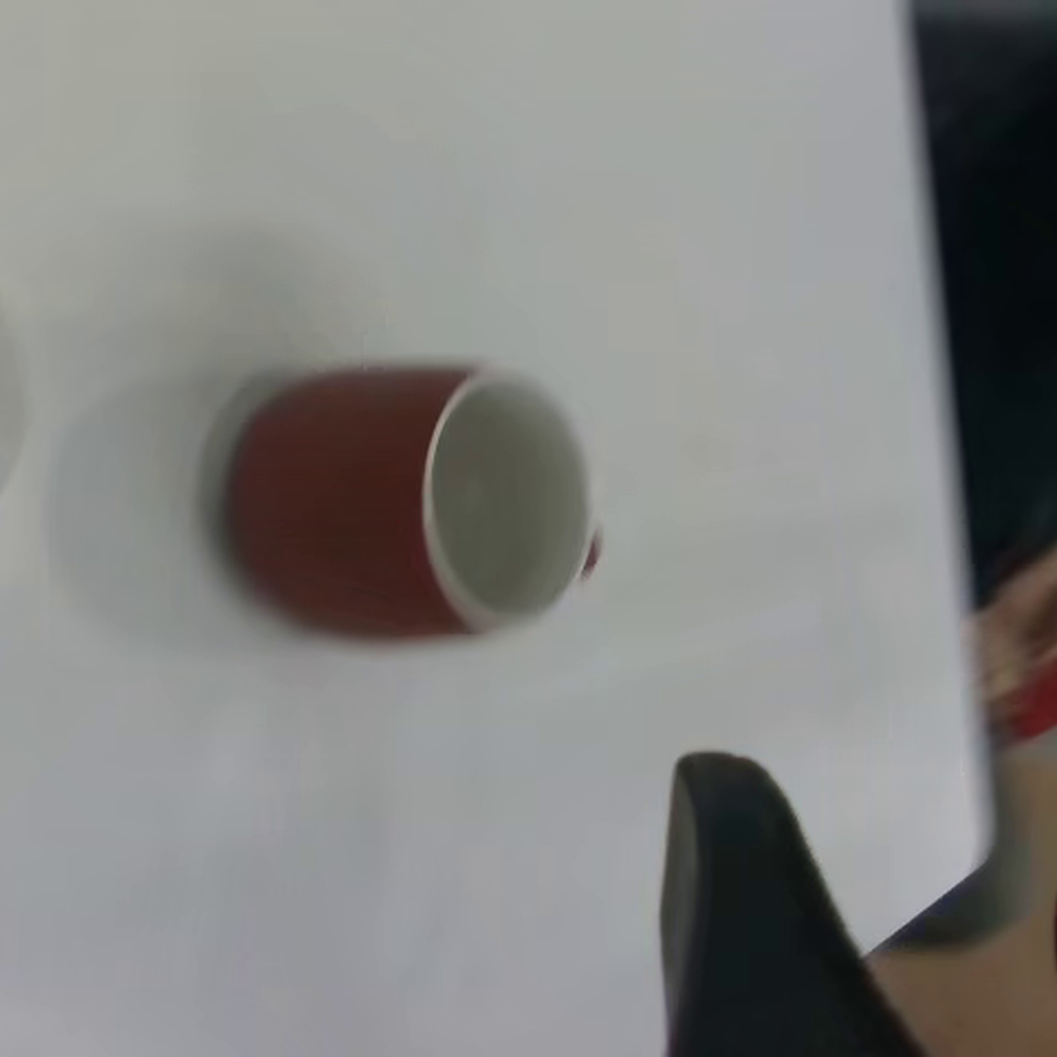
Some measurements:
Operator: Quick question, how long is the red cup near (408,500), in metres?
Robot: It's about 0.111m long.
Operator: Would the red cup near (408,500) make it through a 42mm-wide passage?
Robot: no
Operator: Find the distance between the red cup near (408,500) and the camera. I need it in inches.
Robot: Approximately 14.4in.
